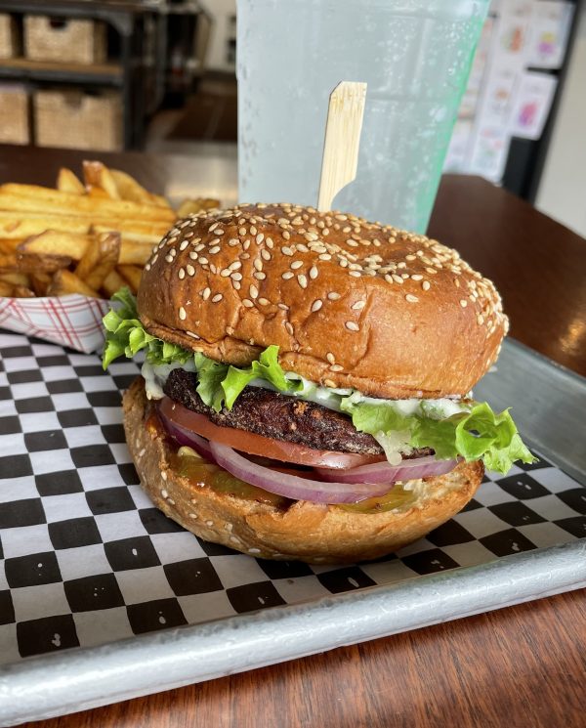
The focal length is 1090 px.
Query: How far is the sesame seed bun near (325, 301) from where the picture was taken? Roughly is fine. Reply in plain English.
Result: In this image, the depth of the sesame seed bun near (325, 301) is roughly 320 mm.
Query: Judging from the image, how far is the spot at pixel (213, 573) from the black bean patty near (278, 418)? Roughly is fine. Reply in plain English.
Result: The actual distance between the spot at pixel (213, 573) and the black bean patty near (278, 418) is close to 52 mm.
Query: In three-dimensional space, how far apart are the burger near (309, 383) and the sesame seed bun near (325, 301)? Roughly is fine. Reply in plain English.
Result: As the crow flies, the burger near (309, 383) to the sesame seed bun near (325, 301) is 25 mm.
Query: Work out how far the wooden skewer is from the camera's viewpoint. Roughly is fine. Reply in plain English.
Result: Judging by eye, the wooden skewer is 361 mm from the camera.
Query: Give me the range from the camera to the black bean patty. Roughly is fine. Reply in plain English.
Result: In camera coordinates, the black bean patty has a depth of 325 mm.
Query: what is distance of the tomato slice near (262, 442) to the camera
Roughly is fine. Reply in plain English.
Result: The camera sees the tomato slice near (262, 442) at a depth of 327 mm.
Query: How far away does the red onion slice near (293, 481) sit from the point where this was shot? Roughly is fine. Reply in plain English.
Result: The image puts the red onion slice near (293, 481) at a depth of 327 mm.
